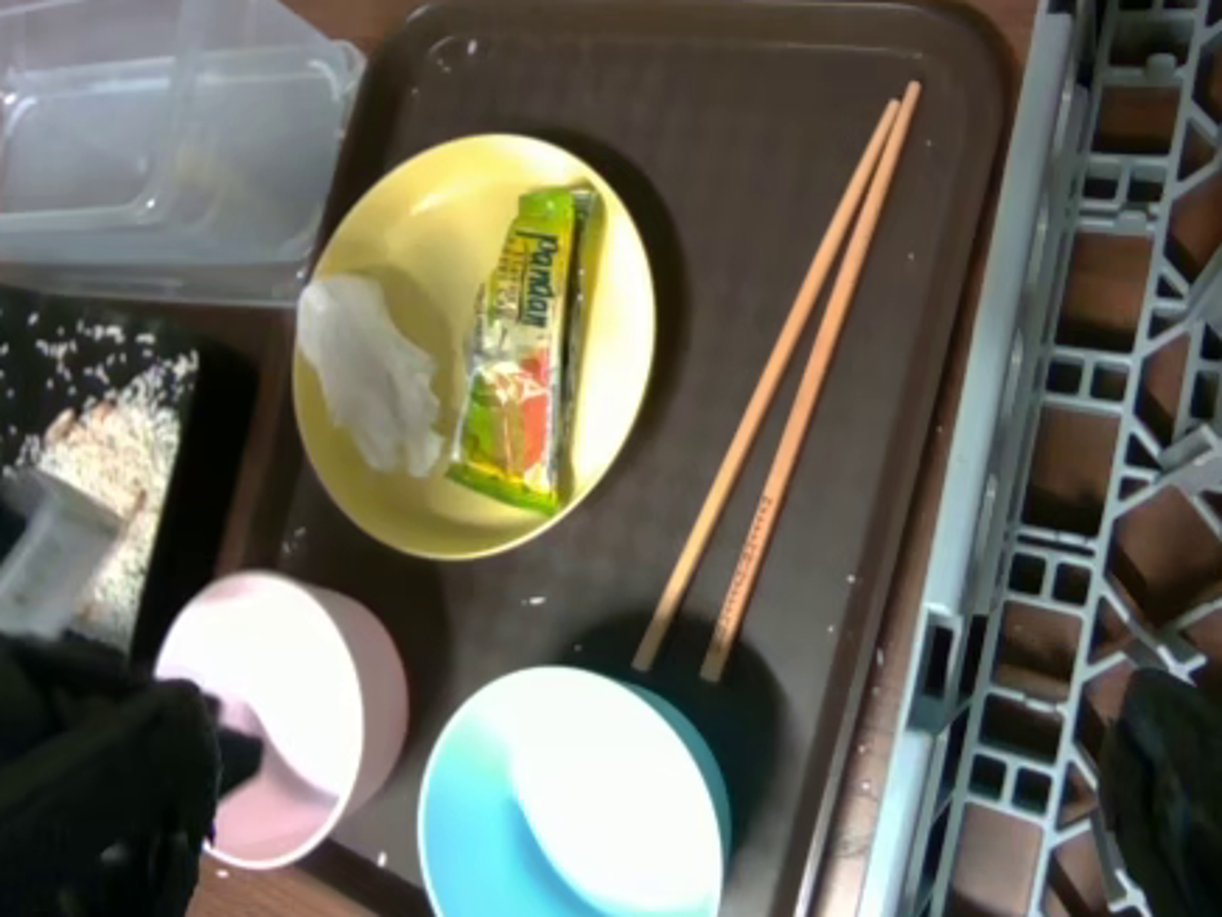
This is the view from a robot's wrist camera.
Input: I'd like the real length of the white tissue at (x=376, y=371), please. Give it in mm. A rough figure will do. Write numbers in words.
Output: Ninety-nine millimetres.
